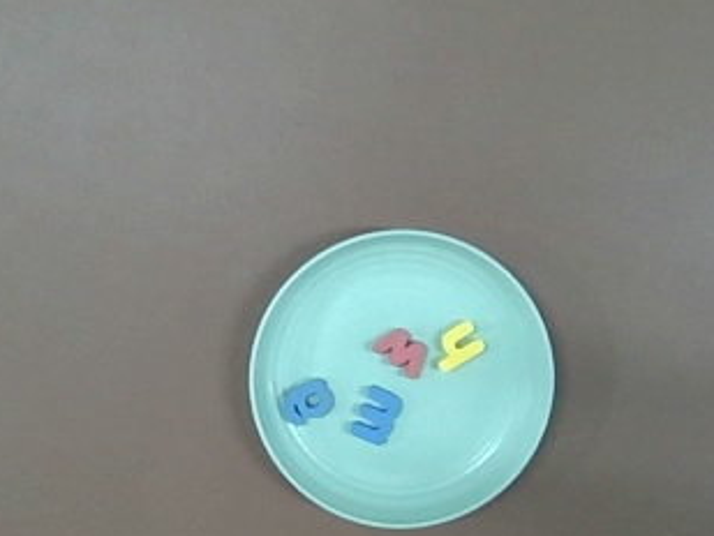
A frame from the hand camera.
Operator: For my lab report, what is the width of the pale mint-green plastic plate at x=467, y=428?
Options: 14.9 in | 7.8 in
Robot: 7.8 in
Operator: what depth is the pale mint-green plastic plate at x=467, y=428 at
Options: 10.0 in | 15.4 in | 24.0 in | 37.2 in
Robot: 24.0 in
